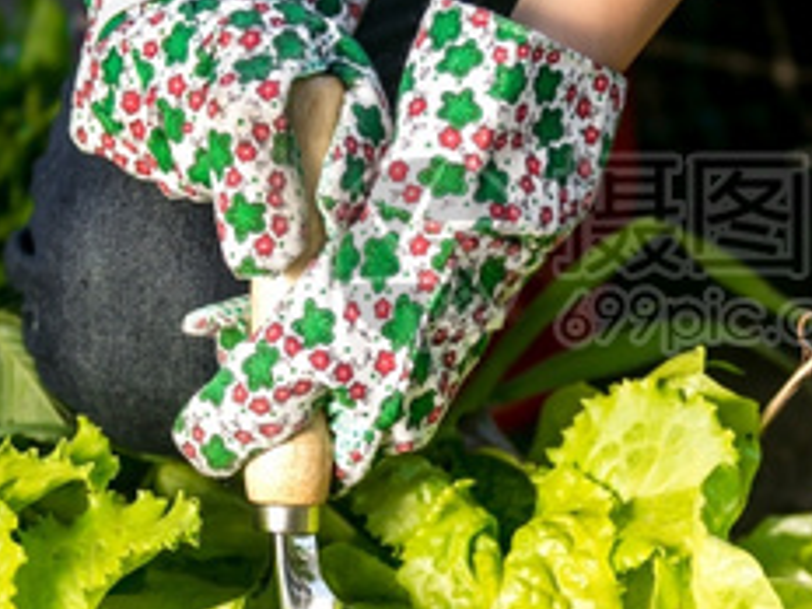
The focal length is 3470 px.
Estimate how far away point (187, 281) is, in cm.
127.8
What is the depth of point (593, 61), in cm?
124.0
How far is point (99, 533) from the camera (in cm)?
119.9
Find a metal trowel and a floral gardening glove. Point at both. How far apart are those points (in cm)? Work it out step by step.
Metal trowel: at (302, 453), depth ~ 119.4 cm
Floral gardening glove: at (418, 250), depth ~ 118.8 cm
Offset in the image plane ~ 8.0 cm
Depth offset = 119.4 - 118.8 = 0.6 cm
Straight-line distance = sqrt(offset in the image plane**2 + depth offset**2) = sqrt(8.0**2 + 0.6**2) = 8.0 cm
